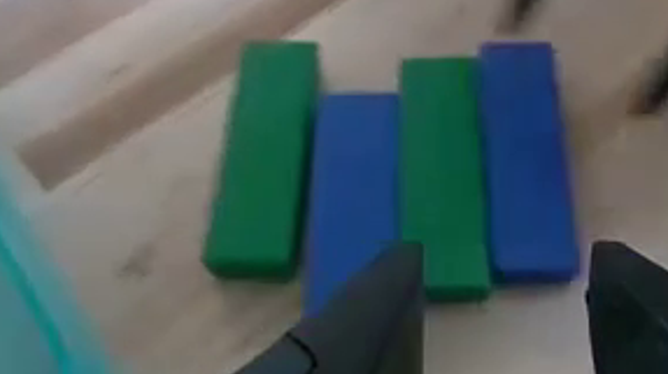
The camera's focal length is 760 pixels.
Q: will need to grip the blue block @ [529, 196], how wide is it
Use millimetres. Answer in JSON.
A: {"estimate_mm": 24}
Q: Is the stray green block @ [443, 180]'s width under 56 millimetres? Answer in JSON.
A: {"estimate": true}
